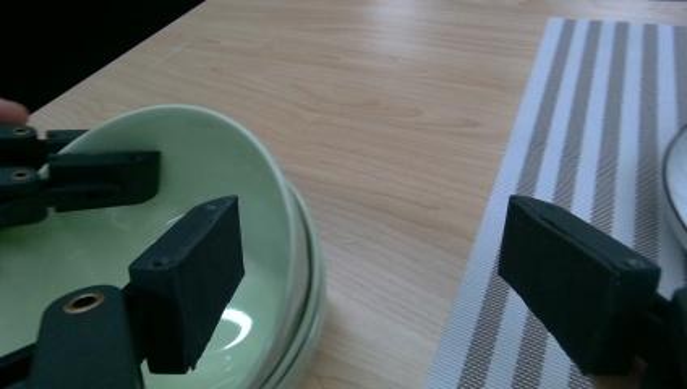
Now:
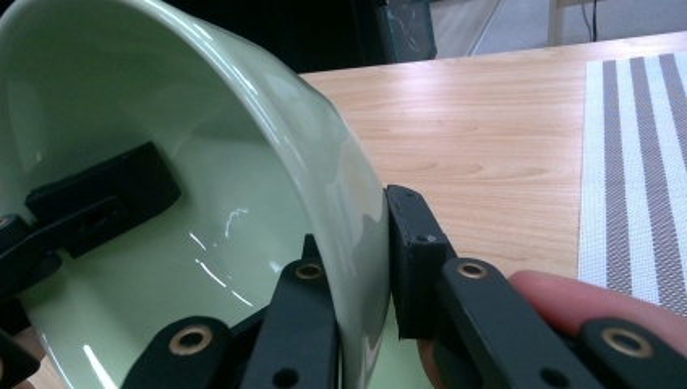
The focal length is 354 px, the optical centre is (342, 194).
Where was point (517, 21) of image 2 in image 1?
out of view
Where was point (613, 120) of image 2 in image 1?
[555, 83]
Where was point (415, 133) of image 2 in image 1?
[365, 66]
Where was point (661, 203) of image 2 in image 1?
[570, 170]
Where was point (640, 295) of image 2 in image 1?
hidden
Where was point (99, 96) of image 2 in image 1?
out of view
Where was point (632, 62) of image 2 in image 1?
[591, 25]
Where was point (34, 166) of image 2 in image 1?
out of view
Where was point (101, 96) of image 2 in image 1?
out of view
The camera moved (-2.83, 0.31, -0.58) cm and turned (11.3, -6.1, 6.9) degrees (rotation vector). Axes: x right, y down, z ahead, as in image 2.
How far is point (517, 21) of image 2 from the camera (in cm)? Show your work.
In image 1: out of view, so can't triangulate
Depth by eye: about 209.4 cm
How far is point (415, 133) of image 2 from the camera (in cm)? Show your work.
In image 1: (365, 66)
Lens distortion: small
Without the rotation = (365, 66) rotated by (-11.3, 6.1, -6.9) degrees = (390, 136)
Parallax in x = 390 - 415 = -25 px
Pixels from centre = 390 - 342 = 48 px
Depth = (focal length * move right - pixels from centre * move ahead) / parallax = (354 * (-2.83) - 48 * (-0.58)) / (-25) = (-1001.82 - (-27.84)) / (-25) = -973.98 / (-25) = 39.0 cm
